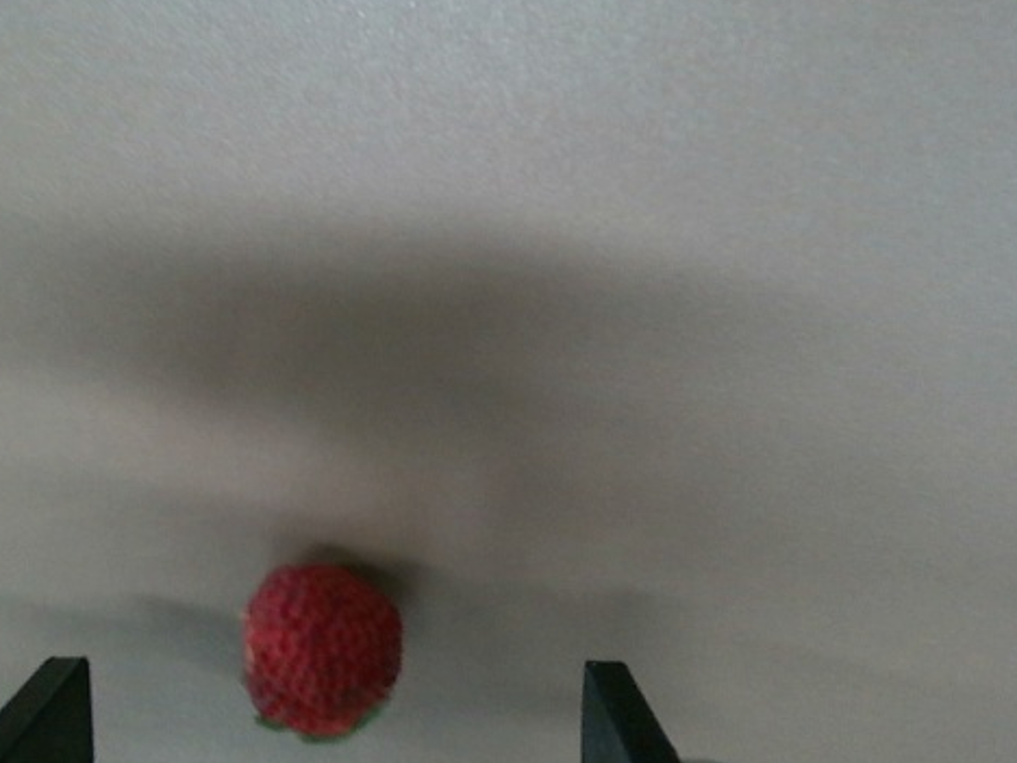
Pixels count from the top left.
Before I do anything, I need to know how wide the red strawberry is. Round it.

roughly 0.03m

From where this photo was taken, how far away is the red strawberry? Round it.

roughly 0.15m

